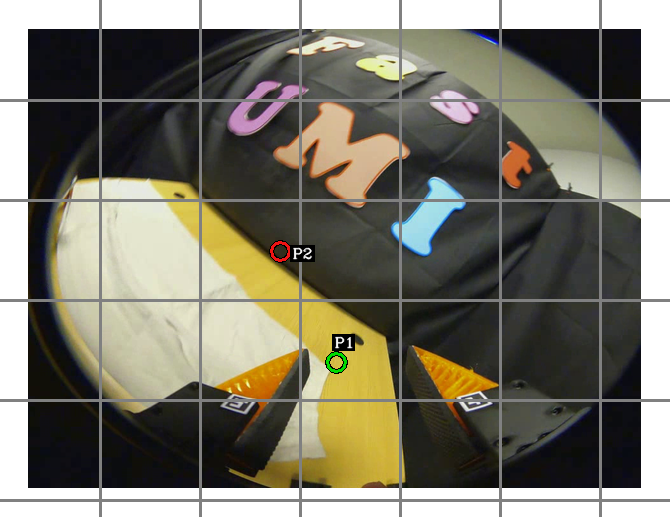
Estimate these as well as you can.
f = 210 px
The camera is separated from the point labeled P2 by 28 inches.
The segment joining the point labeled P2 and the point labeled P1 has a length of 18 inches.
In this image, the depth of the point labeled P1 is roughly 18 inches.
